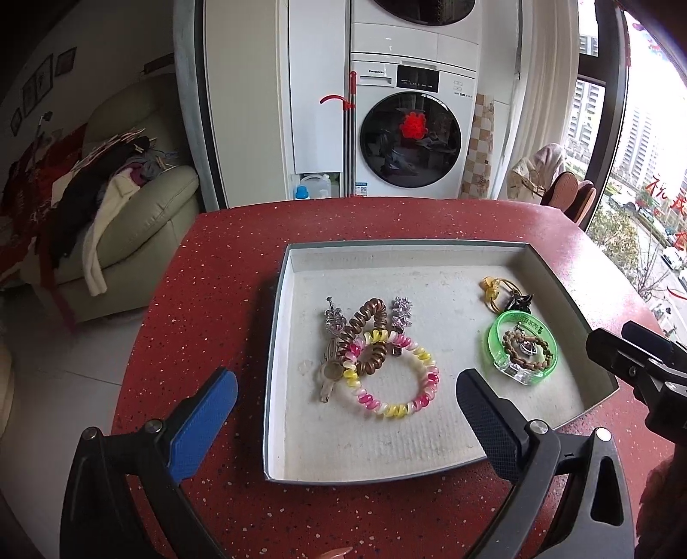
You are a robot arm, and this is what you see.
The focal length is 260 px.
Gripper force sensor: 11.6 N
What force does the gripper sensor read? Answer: 11.6 N
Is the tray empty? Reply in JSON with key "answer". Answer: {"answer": "no"}
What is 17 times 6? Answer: 17 times 6 is 102.
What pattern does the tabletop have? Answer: The red tabletop is speckled with small light flecks.
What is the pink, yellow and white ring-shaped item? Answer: A beaded bracelet
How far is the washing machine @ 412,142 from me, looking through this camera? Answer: 106.6 cm
